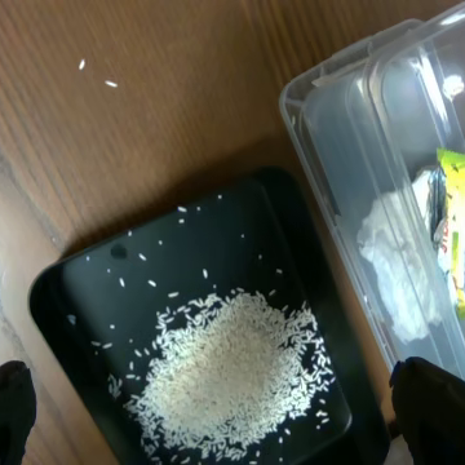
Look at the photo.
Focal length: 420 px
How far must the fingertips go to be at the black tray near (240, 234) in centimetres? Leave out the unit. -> 22.8
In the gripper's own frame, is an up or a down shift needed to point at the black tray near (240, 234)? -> down
